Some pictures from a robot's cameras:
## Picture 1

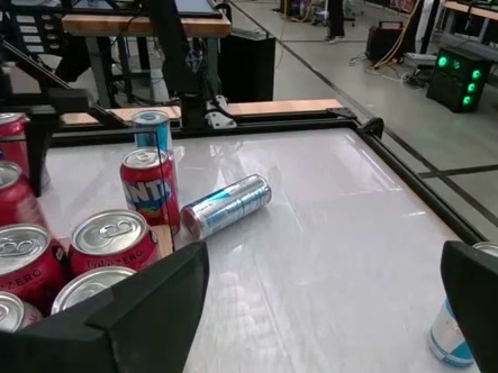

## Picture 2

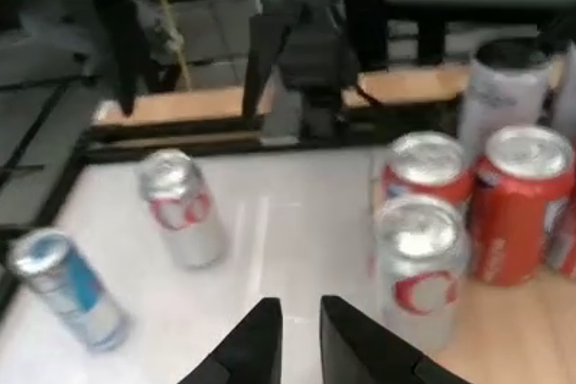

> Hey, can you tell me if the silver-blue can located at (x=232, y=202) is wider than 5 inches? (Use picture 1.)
no
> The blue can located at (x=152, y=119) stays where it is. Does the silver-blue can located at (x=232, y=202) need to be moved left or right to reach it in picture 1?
left
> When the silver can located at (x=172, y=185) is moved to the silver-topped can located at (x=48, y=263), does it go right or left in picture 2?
left
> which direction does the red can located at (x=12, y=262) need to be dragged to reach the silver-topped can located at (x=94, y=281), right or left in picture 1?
right
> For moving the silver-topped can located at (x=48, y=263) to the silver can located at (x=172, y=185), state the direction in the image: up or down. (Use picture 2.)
up
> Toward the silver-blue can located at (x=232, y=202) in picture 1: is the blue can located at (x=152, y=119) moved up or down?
down
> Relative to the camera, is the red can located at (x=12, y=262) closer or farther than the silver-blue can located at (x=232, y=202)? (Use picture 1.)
closer
